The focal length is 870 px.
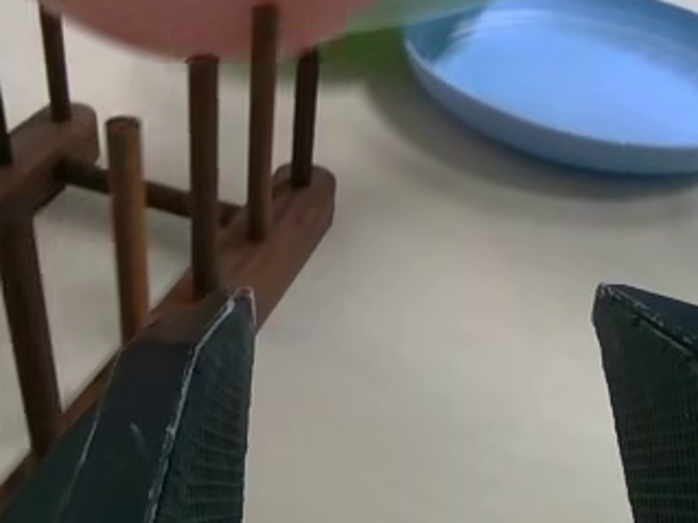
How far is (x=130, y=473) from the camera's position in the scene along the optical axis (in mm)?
66

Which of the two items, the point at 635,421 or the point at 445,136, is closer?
the point at 635,421

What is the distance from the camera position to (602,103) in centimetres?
43.2

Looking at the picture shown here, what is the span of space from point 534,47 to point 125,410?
1.467 ft

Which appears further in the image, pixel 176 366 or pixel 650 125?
pixel 650 125

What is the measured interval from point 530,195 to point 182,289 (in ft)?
0.542

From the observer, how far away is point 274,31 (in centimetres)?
24.7

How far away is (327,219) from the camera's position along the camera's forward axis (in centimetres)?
32.0

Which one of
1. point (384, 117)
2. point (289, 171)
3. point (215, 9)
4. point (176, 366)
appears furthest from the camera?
point (384, 117)

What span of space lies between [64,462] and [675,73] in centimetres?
46.4

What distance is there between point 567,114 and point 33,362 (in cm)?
30.9

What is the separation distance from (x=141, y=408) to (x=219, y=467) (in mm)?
12

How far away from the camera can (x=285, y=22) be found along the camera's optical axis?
0.804 ft

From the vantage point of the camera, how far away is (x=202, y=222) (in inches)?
9.50

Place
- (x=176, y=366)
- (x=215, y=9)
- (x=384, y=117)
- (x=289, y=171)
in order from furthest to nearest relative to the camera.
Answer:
(x=384, y=117) > (x=289, y=171) > (x=215, y=9) > (x=176, y=366)

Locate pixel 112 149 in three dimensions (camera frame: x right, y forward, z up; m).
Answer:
(-0.051, 0.187, 0.024)

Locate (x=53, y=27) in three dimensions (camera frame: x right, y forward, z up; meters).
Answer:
(-0.107, 0.311, 0.085)

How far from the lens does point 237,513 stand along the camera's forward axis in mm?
87

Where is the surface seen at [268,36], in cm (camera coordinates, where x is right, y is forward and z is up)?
(-2.3, 24.7, 6.5)

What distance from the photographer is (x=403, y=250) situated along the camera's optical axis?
1.056 feet

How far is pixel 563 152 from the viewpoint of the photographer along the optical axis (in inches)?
14.64

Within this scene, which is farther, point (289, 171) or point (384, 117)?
point (384, 117)

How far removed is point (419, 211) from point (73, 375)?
15.1 cm
